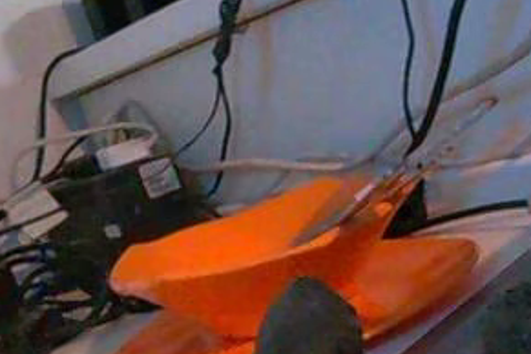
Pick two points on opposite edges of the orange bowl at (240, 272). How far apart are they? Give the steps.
Actual span ≈ 13.2 cm
Edges: (157, 303), (387, 220)
Span in the image = √((387 - 157)² + (303 - 220)²) = 245 px
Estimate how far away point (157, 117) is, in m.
0.768
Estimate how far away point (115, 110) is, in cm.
81.1
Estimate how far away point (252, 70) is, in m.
0.650
